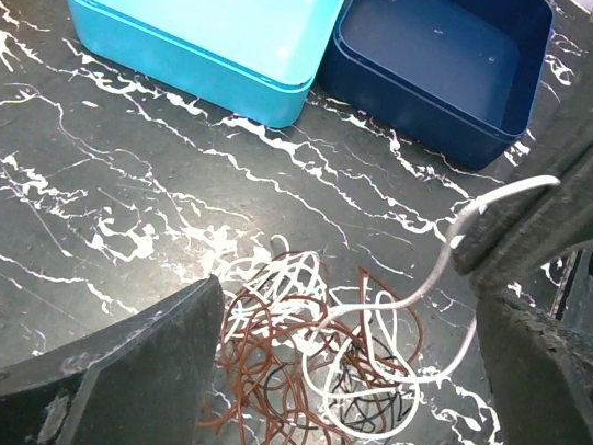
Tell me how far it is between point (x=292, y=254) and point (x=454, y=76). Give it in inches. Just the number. 10.0
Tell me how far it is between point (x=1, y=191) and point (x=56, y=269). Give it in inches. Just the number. 2.6
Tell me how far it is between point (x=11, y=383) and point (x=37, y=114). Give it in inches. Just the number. 13.2
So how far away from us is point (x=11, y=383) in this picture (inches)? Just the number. 3.0
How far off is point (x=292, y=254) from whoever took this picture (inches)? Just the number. 14.4
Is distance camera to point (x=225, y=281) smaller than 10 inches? No
